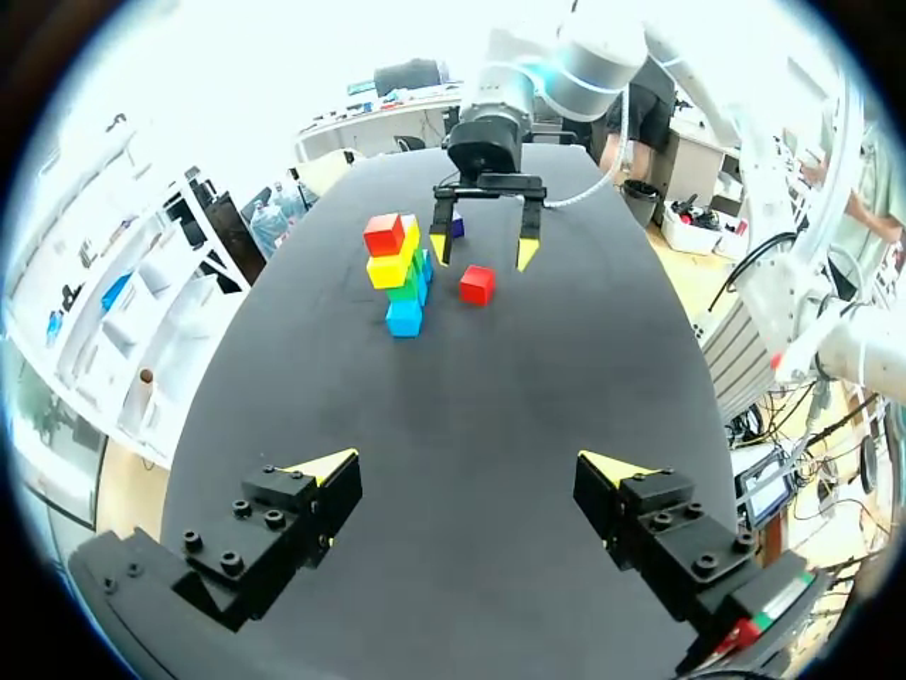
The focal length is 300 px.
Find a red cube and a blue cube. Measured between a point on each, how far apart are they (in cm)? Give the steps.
Red cube: pixel (476, 284), depth ≈ 32.3 cm
Blue cube: pixel (404, 312), depth ≈ 31.0 cm
Gap across the image ≈ 8.3 cm
Depth gap = 32.3 - 31.0 = 1.3 cm
Straight-line distance = √(gap across the image² + depth gap²) = √(8.3² + 1.3²) = 8.4 cm
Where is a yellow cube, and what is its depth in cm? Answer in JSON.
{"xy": [388, 269], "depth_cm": 26.9}
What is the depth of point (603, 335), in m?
0.30
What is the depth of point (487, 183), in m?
0.30
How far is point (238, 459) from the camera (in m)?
0.25
